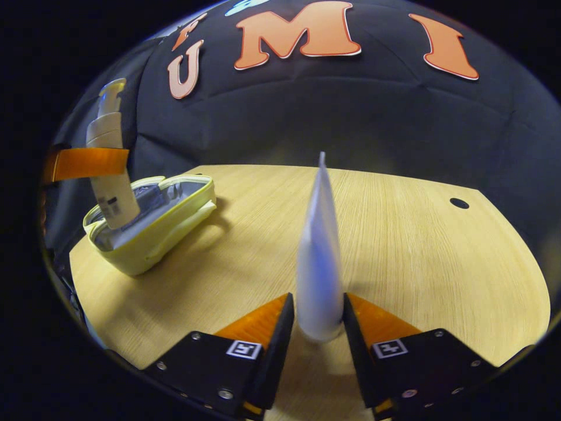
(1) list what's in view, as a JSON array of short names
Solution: ["gripper fingers", "white pointed object", "wooden table", "yellow open container", "white and orange arm-like piece", "dark fabric backdrop", "orange letters"]
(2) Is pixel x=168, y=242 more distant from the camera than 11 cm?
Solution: Yes
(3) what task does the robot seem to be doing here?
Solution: It looks like it's handling a white pointed object, possibly to put it in the open yellow container.
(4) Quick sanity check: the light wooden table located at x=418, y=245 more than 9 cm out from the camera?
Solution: Yes
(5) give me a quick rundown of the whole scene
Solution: A fisheye view from a gripper shows its two black and orange fingers around a white, pointed object over a light wooden table. An open, pale yellow pouch-like container sits on the left, with a second white arm or gripper-like piece with an orange part above it. Dark fabric covers the background, with large orange letters on it.
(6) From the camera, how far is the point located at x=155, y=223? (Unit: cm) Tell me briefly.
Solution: Approximately 23.2 cm.
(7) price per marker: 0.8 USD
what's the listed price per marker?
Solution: The listed price is 0.8 USD per marker.
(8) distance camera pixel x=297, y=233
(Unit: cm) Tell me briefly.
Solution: About 29.3 cm from the camera.
